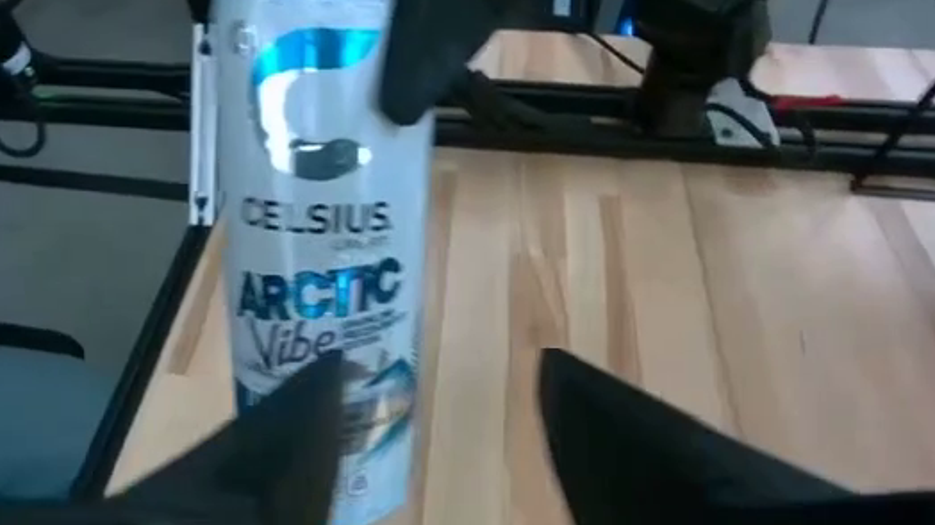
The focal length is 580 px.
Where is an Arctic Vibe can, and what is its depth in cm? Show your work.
Position in the image: (322, 166)
Edge pixels: (225, 254), (423, 245)
Apparent size = √((423 - 225)² + (254 - 245)²) = 198 px
Physical size ≈ 5.2 cm
Distance from the camera = focal length · physical size / apparent size = 580 · 5.2 / 198 = 15.2 cm
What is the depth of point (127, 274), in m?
1.395
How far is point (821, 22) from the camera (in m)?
2.060
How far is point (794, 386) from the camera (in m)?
0.366
